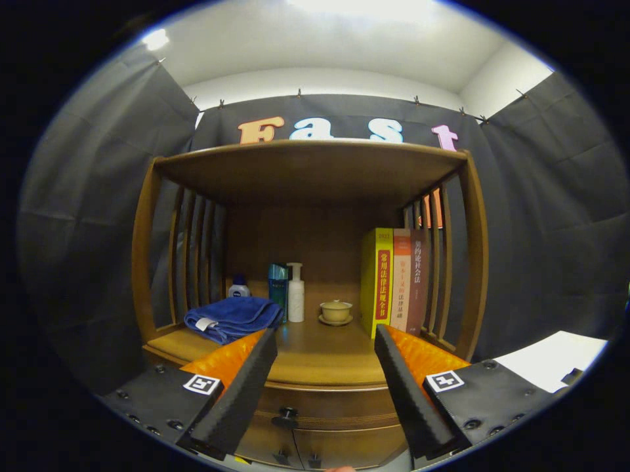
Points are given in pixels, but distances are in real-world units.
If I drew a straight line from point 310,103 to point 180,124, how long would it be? Roughly 0.821 metres.
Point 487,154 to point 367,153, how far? Roughly 1.284 metres.
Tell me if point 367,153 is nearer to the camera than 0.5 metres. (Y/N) Y.
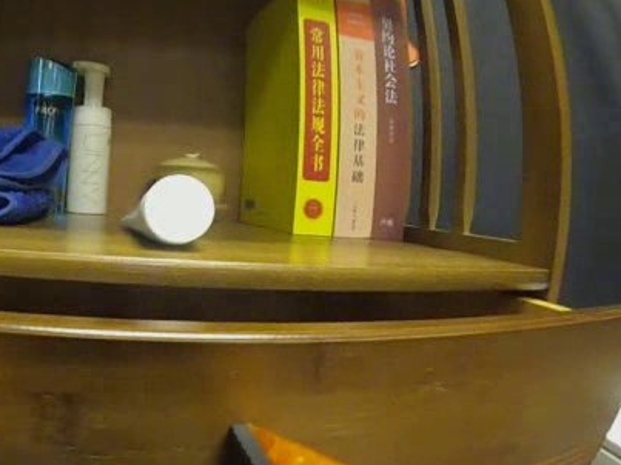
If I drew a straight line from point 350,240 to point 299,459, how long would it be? Roughly 0.299 metres.
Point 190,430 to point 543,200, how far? Roughly 0.280 metres.
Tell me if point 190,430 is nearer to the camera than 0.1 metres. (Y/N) N.
